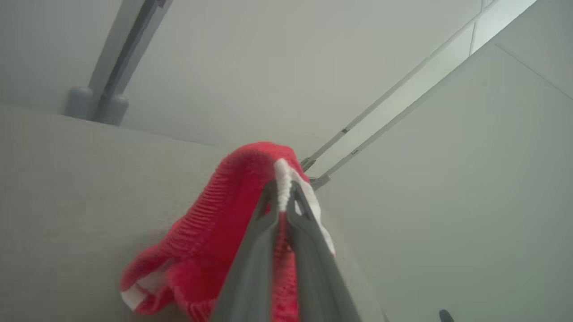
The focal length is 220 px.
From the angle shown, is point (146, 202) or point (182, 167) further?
point (182, 167)

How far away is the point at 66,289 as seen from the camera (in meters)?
0.14

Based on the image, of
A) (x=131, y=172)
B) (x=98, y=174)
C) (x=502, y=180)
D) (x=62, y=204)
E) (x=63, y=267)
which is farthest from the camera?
(x=502, y=180)

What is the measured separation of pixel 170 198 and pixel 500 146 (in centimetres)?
93.8

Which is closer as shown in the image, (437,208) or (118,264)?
(118,264)

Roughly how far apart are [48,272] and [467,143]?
0.99 m

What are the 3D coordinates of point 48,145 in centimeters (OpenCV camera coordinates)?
(-22.8, -2.3, 19.8)

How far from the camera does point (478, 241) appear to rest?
698mm

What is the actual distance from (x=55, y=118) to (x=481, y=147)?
1.02 m

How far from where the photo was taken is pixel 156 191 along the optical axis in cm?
25.4

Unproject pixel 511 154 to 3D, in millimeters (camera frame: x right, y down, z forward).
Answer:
(710, -49, 668)

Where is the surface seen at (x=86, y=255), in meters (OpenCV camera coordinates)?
(-0.157, 0.067, 0.164)

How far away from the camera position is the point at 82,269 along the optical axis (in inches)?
6.16

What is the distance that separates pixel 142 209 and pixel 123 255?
5.3 centimetres

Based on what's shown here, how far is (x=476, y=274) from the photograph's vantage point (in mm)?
691

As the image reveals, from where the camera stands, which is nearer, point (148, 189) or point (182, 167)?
point (148, 189)

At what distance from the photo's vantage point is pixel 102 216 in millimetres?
191

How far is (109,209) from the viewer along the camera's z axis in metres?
0.20

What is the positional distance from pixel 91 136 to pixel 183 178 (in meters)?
0.11

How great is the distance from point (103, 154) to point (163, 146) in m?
0.09

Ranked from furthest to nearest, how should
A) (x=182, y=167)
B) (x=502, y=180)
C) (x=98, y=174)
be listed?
(x=502, y=180) → (x=182, y=167) → (x=98, y=174)

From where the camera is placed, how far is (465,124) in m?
0.74

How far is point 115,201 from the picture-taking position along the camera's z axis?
209mm
